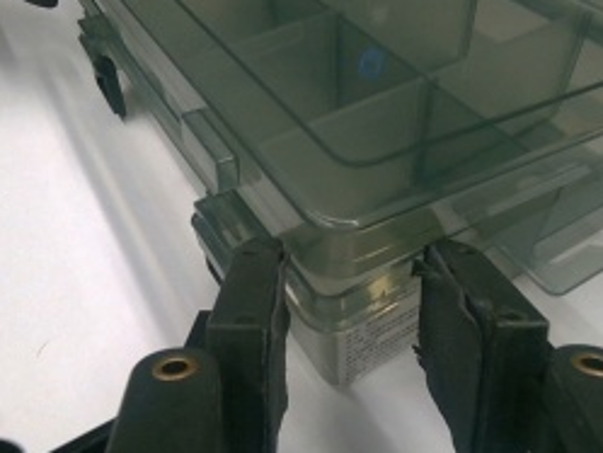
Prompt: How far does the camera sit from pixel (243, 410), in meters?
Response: About 0.070 m.

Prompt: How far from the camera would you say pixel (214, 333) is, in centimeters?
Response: The depth is 6.9 cm.

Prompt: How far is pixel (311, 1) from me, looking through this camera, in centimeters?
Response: Looks like 19.2 cm.

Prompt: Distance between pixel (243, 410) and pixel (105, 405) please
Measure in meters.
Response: They're about 0.079 m apart.

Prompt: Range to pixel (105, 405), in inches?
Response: It's about 5.2 in away.

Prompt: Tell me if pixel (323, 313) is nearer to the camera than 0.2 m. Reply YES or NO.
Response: YES.

